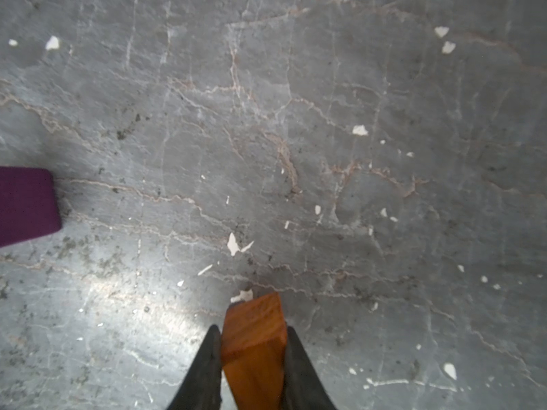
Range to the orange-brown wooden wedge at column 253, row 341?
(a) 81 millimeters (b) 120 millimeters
(a) 81 millimeters

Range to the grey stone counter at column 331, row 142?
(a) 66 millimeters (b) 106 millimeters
(b) 106 millimeters

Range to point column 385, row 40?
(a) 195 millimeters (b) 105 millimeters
(b) 105 millimeters

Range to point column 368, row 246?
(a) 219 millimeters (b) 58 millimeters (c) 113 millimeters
(c) 113 millimeters

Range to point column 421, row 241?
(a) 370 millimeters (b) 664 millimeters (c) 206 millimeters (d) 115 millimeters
(d) 115 millimeters

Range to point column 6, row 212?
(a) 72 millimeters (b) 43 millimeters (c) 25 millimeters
(a) 72 millimeters

